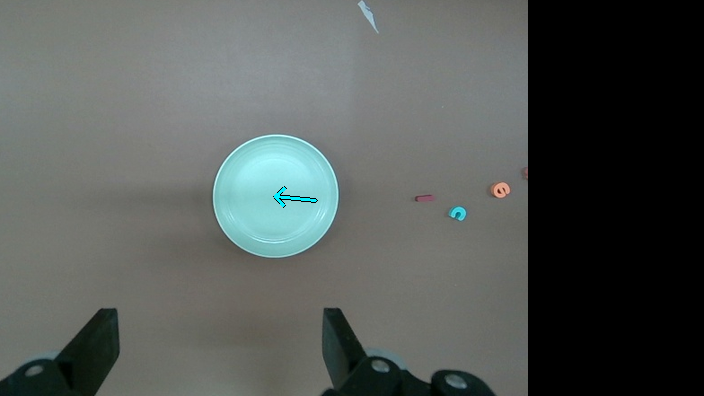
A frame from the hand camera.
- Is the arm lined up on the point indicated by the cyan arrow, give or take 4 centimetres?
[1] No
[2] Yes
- 1
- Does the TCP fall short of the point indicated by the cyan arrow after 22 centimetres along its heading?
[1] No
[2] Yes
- 2
